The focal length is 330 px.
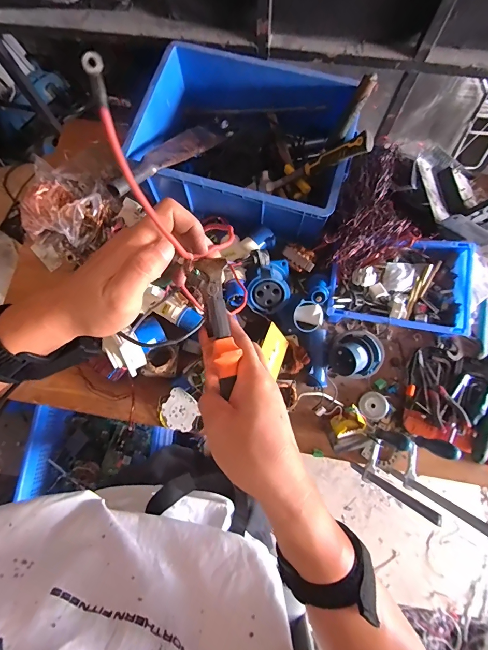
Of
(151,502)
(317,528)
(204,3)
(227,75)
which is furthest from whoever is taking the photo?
(227,75)

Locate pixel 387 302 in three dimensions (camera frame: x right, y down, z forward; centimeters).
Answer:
(32.3, -5.1, 74.6)

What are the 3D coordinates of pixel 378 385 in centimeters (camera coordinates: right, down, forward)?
(32.5, 14.7, 79.8)

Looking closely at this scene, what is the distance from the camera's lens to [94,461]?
1.230m

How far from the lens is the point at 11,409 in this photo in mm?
1564

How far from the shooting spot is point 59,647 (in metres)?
0.232

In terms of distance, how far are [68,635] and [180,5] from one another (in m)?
1.110

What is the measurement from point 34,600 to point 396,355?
31.01 inches

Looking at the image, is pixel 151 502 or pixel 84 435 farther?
pixel 84 435

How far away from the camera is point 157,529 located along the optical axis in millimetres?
420

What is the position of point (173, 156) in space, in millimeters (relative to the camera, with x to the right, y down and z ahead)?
(-159, -381, 748)

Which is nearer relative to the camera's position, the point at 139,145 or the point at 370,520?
the point at 139,145

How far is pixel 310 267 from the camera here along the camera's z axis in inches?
30.70

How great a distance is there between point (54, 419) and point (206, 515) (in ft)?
3.122

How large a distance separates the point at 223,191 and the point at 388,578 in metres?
1.645

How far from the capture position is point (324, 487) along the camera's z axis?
1442 millimetres

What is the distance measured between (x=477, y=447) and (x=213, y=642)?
2.270 feet

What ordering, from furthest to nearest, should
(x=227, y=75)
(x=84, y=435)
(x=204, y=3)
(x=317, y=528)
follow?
(x=84, y=435) → (x=227, y=75) → (x=204, y=3) → (x=317, y=528)

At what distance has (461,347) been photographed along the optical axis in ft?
2.575

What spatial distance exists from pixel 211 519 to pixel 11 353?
0.407 m

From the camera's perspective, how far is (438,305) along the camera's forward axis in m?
0.755

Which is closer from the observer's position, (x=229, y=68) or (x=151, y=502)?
(x=151, y=502)

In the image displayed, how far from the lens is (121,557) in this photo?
0.339 meters
